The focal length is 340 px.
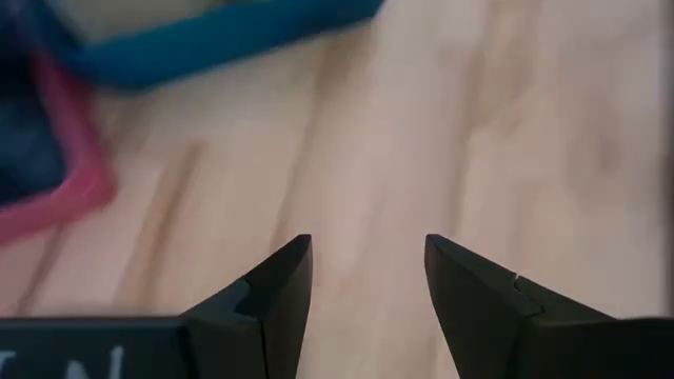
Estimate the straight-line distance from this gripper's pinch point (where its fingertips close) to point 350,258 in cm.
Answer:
15.1

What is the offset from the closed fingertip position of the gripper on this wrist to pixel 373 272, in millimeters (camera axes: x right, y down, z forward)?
(15, 41, 148)

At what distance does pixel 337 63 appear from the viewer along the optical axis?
291 millimetres

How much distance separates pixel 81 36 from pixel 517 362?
34.1cm

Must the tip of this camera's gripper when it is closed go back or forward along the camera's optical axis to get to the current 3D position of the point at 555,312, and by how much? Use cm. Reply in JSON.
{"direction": "back", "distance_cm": 5.1}

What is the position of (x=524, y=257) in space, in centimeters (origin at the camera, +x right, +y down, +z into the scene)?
(15.3, 5.3, 28.1)

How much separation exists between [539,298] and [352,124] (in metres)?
0.231

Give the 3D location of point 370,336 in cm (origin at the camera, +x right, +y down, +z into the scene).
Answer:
(2.2, 10.4, 24.7)

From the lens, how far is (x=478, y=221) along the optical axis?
0.280 m

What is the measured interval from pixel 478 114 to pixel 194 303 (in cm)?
27.6

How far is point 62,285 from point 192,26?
192 millimetres

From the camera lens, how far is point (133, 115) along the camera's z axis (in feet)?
0.834

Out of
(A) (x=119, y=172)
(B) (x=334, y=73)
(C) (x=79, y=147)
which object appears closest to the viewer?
(C) (x=79, y=147)

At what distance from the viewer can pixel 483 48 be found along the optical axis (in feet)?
1.046

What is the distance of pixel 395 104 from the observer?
291mm

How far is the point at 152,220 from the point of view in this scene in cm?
24.0

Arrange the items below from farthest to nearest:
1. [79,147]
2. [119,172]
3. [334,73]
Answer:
1. [334,73]
2. [119,172]
3. [79,147]

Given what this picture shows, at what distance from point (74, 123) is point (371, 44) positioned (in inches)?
9.07

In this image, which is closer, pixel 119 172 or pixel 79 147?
pixel 79 147

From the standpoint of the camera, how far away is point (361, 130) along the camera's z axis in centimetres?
28.1

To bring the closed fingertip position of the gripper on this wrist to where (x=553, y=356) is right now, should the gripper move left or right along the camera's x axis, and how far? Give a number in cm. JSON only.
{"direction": "right", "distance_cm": 2.2}

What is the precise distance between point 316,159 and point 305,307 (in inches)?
7.24

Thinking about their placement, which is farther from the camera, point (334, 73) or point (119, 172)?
point (334, 73)

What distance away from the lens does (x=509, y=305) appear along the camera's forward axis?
2.45 inches

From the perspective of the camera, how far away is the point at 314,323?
24.3 centimetres

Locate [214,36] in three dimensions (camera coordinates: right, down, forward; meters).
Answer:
(-0.089, -0.112, 0.241)

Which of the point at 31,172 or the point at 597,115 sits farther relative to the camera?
the point at 597,115
